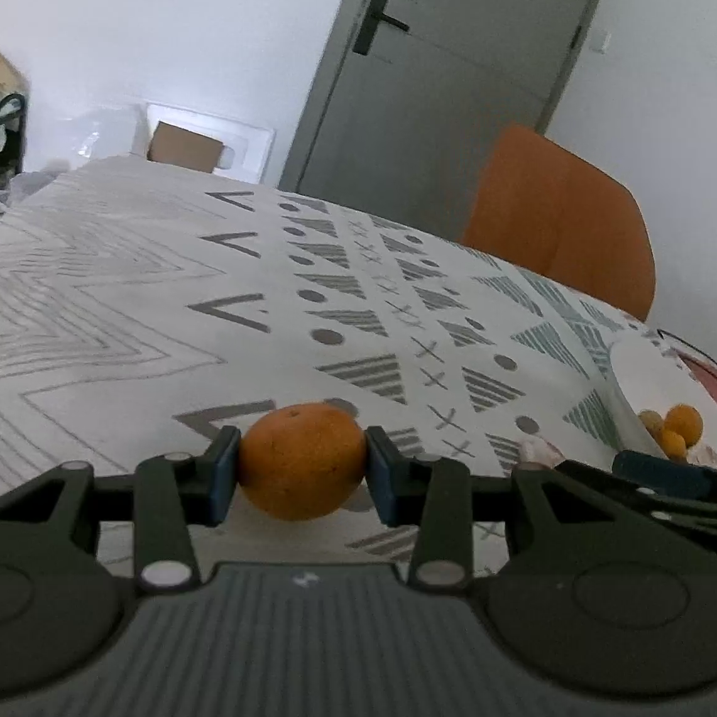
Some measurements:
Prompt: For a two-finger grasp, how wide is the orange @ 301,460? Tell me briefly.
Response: Width-wise, the orange @ 301,460 comes in at 0.035 m.

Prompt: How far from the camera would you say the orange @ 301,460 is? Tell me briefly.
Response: Measured from the camera, the orange @ 301,460 is 0.119 m away.

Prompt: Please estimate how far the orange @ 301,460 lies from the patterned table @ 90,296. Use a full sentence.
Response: The direct distance between the orange @ 301,460 and the patterned table @ 90,296 works out to 0.149 m.

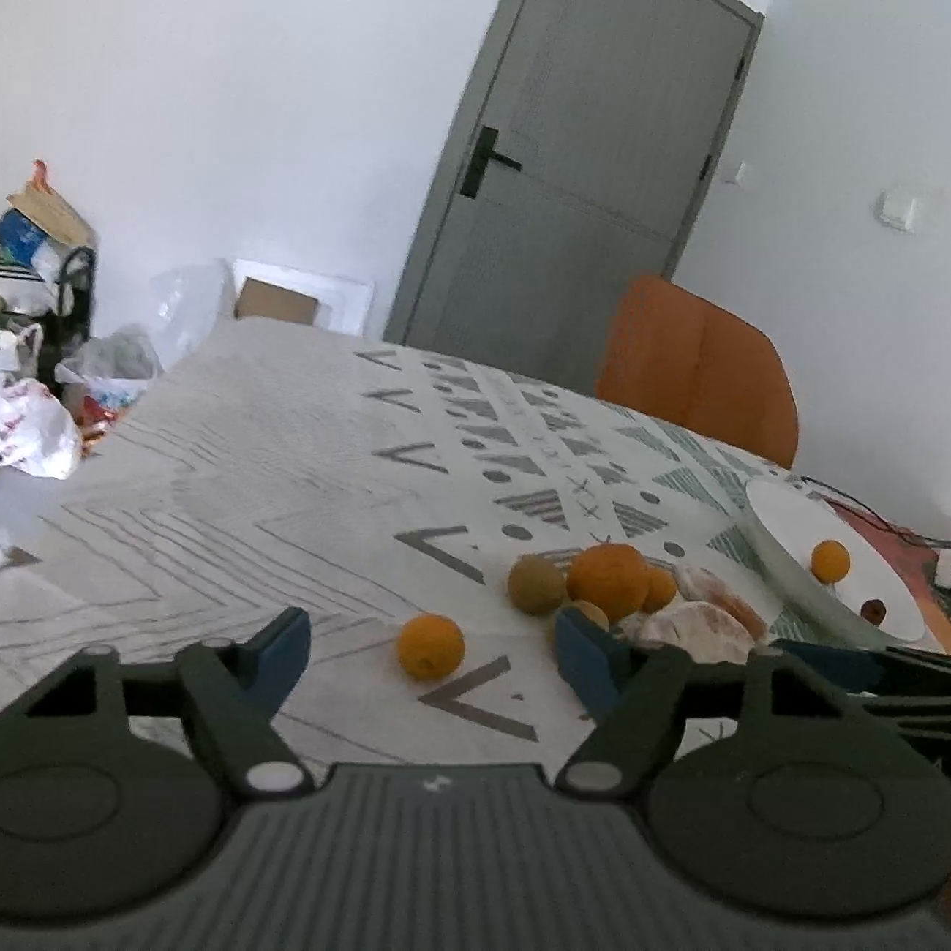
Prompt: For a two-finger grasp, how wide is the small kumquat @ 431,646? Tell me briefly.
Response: Width-wise, the small kumquat @ 431,646 comes in at 0.024 m.

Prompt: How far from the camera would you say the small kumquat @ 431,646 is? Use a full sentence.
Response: Measured from the camera, the small kumquat @ 431,646 is 0.180 m away.

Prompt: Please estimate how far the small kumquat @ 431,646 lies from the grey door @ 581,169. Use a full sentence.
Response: The direct distance between the small kumquat @ 431,646 and the grey door @ 581,169 works out to 1.670 m.

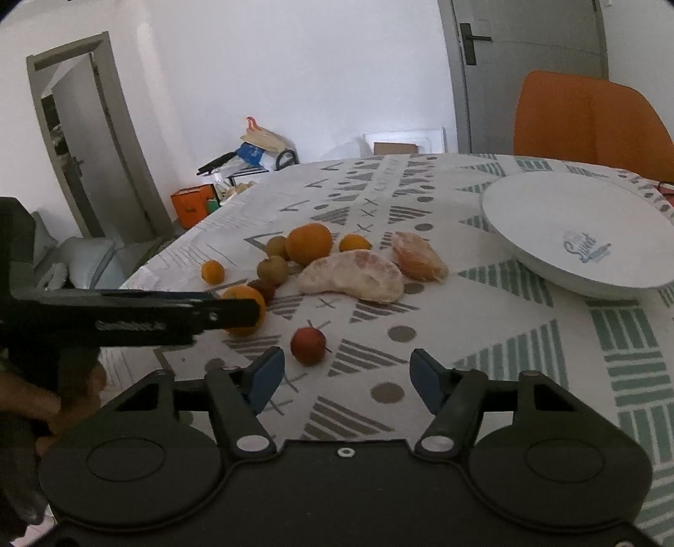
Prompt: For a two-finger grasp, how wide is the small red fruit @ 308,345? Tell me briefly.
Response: Width-wise, the small red fruit @ 308,345 comes in at 0.022 m.

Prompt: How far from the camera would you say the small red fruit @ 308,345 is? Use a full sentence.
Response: Measured from the camera, the small red fruit @ 308,345 is 0.184 m away.

